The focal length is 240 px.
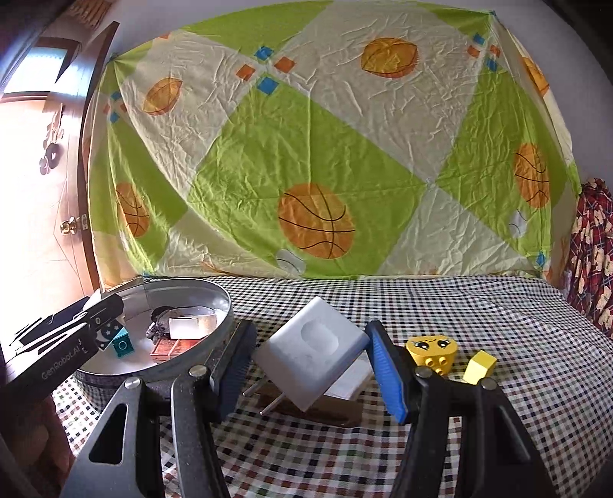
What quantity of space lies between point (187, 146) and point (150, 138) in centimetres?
14.0

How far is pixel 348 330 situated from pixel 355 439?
12.3 centimetres

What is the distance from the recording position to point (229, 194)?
1.544ft

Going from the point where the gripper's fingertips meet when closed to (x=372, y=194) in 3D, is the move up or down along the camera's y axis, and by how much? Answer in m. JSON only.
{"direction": "up", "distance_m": 0.173}

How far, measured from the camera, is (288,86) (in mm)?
385

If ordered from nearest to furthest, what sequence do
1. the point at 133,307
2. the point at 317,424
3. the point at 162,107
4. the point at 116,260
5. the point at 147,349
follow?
1. the point at 317,424
2. the point at 147,349
3. the point at 133,307
4. the point at 162,107
5. the point at 116,260

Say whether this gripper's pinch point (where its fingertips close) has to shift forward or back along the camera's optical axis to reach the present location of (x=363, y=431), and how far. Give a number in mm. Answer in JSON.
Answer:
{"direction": "forward", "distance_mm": 29}

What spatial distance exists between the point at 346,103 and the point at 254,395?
1.650 ft

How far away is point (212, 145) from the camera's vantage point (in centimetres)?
43.9

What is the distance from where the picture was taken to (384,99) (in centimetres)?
37.0

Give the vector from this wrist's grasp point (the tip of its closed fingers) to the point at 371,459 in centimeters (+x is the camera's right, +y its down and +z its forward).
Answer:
(4.7, 11.5, 0.1)

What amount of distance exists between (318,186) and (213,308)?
0.298 m

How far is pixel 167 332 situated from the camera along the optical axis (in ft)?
0.867

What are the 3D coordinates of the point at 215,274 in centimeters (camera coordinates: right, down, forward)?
(-23.7, 2.7, 56.2)

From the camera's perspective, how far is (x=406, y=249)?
468 mm

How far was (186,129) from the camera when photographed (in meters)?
0.432

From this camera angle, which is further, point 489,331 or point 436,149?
point 436,149

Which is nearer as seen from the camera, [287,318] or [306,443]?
[306,443]

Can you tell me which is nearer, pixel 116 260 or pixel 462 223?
pixel 462 223

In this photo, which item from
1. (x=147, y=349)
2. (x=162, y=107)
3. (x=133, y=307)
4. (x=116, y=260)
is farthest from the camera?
(x=116, y=260)

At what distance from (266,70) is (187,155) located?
26.5cm

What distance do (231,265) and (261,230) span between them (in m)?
0.126

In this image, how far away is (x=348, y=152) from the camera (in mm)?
416

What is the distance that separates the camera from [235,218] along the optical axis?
0.494 metres

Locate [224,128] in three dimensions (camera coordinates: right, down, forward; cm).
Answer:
(-18.4, -29.3, 42.5)

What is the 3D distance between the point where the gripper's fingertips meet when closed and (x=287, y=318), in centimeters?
24.6

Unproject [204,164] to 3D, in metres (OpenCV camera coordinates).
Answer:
(-0.234, -0.223, 0.455)
